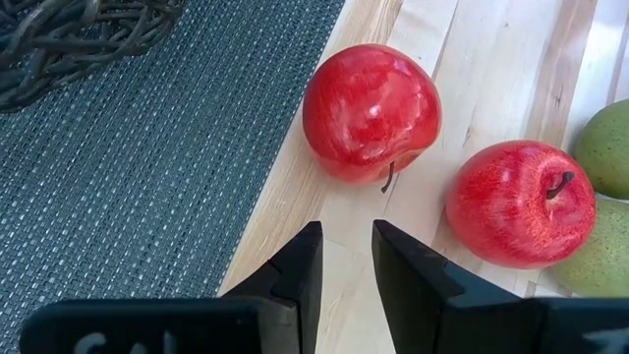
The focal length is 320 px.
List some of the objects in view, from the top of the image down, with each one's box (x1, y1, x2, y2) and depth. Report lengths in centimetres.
1. dark woven placemat: [0, 0, 343, 352], 19.7 cm
2. red apple: [303, 44, 441, 183], 16.6 cm
3. green fruit: [575, 100, 629, 199], 24.3 cm
4. red apple: [446, 141, 596, 268], 17.9 cm
5. green fruit: [552, 200, 629, 297], 20.9 cm

